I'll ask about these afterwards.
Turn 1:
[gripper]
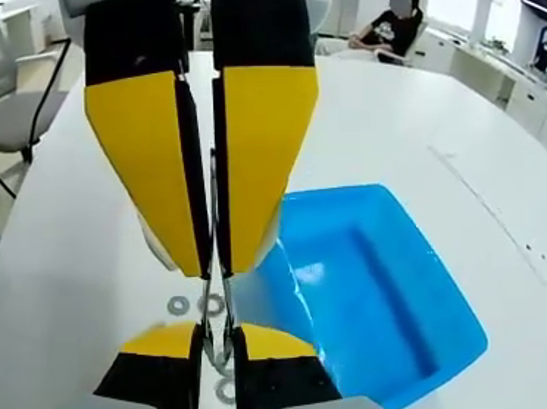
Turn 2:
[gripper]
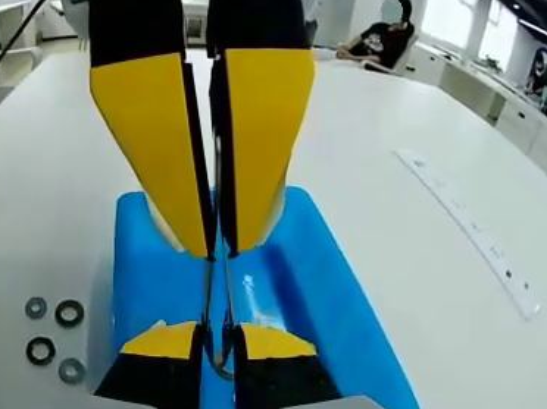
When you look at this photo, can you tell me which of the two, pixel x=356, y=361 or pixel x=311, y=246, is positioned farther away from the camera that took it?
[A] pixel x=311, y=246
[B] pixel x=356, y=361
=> A
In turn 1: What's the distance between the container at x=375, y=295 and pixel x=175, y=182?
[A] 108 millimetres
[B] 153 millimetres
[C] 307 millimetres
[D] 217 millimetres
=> D
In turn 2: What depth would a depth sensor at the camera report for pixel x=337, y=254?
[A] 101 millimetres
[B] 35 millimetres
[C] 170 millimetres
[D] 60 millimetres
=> C
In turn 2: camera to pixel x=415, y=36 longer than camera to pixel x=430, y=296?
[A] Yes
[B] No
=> A
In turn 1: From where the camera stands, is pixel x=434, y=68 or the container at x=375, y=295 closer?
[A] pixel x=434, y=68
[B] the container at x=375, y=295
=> B
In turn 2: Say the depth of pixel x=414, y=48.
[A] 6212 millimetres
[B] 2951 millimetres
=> B
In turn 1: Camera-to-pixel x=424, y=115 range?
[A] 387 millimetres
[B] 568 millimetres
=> B
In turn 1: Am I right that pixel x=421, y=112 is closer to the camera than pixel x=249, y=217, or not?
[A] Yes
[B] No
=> B
